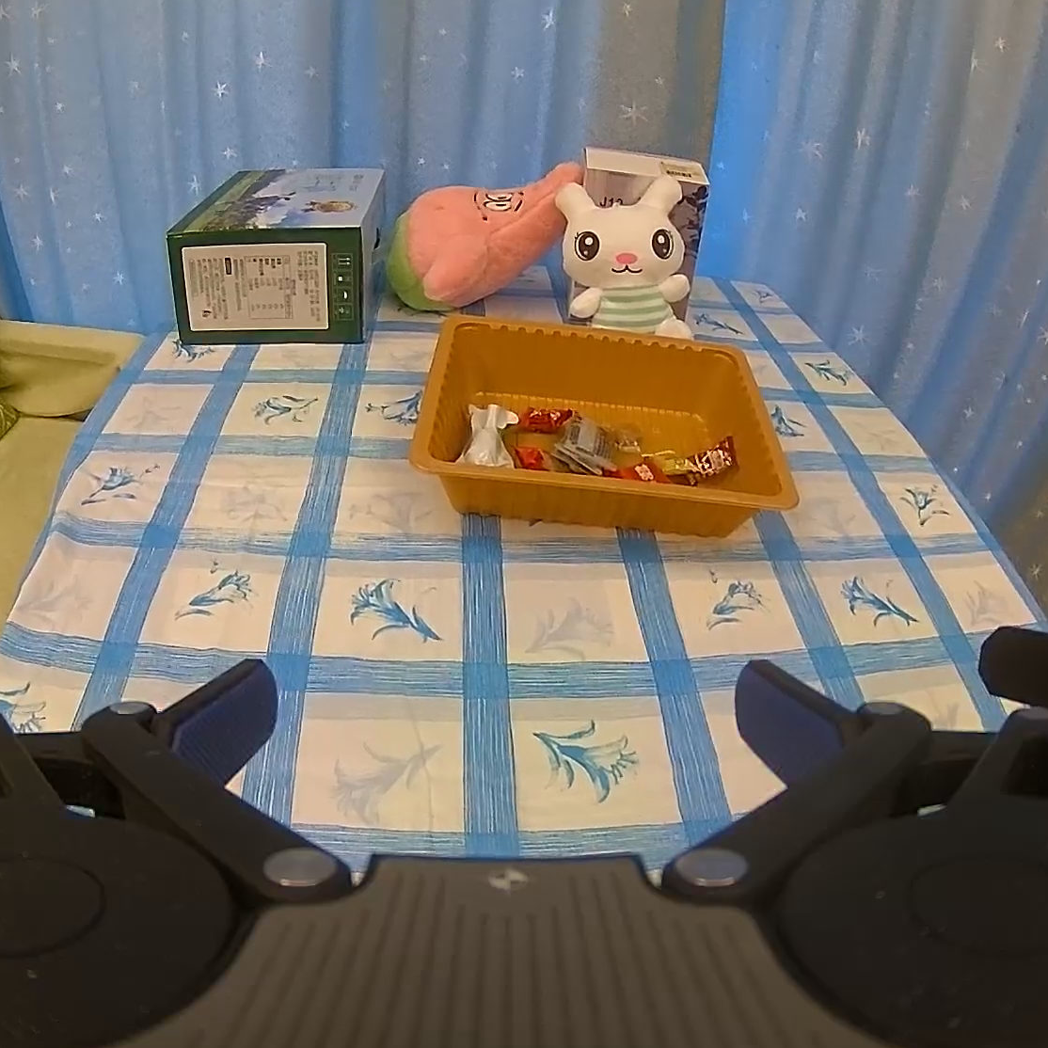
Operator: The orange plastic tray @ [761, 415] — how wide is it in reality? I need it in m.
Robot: 0.277 meters
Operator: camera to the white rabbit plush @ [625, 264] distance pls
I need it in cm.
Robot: 66.3 centimeters
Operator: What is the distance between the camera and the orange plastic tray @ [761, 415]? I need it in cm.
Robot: 54.5 centimeters
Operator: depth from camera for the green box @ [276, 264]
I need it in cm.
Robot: 64.9 centimeters
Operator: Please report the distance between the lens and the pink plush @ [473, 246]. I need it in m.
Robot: 0.717 meters
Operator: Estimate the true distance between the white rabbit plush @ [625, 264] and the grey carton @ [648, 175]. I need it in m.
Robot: 0.116 meters
